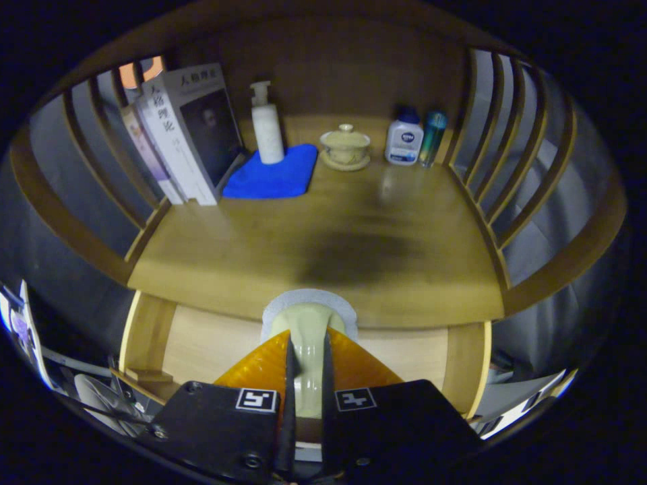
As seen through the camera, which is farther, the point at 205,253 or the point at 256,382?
the point at 205,253

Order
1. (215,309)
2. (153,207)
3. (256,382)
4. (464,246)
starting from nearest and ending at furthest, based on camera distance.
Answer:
(256,382) < (215,309) < (464,246) < (153,207)

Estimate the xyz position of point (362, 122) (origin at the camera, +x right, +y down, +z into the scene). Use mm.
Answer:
(74, -246, 326)

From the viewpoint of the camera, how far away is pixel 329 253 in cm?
25.4

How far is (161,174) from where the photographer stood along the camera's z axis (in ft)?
0.827

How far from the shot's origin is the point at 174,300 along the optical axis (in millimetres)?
212

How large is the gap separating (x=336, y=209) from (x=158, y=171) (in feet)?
0.941

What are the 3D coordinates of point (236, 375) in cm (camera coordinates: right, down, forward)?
(-4.0, 7.1, 7.6)

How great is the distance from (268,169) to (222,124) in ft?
0.417

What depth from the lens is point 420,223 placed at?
28.3 centimetres

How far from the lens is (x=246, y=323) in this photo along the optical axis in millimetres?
300

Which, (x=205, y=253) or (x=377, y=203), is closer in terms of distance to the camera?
(x=205, y=253)

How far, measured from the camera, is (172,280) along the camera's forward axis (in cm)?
22.9

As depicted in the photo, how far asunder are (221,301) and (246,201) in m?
0.180

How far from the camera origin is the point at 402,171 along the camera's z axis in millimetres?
363

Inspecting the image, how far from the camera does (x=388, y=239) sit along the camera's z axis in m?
0.266

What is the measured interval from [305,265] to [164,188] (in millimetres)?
284

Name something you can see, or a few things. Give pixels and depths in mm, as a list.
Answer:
- desk [346, 236]: 270 mm
- pump bottle [267, 128]: 306 mm
- lidded cup [344, 145]: 310 mm
- blue cloth [272, 176]: 325 mm
